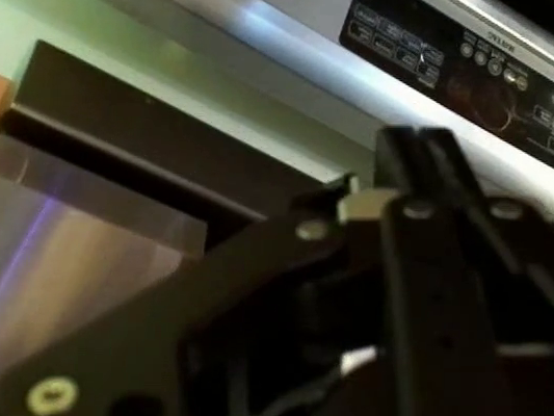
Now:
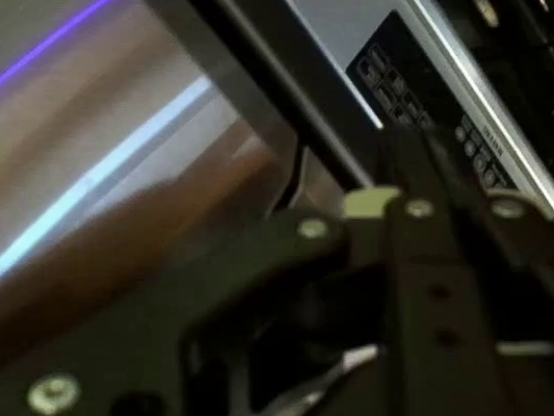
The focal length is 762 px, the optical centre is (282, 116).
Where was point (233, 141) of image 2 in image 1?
[154, 259]
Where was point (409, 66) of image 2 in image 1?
[397, 8]
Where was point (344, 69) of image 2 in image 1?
[336, 40]
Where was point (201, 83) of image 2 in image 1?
[118, 233]
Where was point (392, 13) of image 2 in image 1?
out of view
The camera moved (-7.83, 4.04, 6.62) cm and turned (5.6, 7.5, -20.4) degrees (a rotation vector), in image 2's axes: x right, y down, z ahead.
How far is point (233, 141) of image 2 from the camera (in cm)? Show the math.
Same point in image 1: (154, 259)
Lens distortion: small
Without the rotation = (154, 259) rotated by (-5.6, -7.5, 20.4) degrees = (-12, 267)
Disparity in x = -12 - 233 = -245 px
Pixels from centre = -12 - 282 = -294 px
Depth = (focal length × move right - pixels from centre × move ahead) / disparity = (762 × (-7.83) - (-294) × 6.62) / (-245) = (-5966.46 - (-1946.28)) / (-245) = -4020.18 / (-245) = 16.4 cm
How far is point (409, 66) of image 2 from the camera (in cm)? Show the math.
Same point in image 1: (397, 8)
Lens distortion: small
Without the rotation = (397, 8) rotated by (-5.6, -7.5, 20.4) degrees = (315, 111)
Disparity in x = 315 - 409 = -94 px
Pixels from centre = 315 - 282 = 33 px
Depth = (focal length × move right - pixels from centre × move ahead) / disparity = (762 × (-7.83) - 33 × 6.62) / (-94) = (-5966.46 - 218.46) / (-94) = -6184.92 / (-94) = 65.8 cm
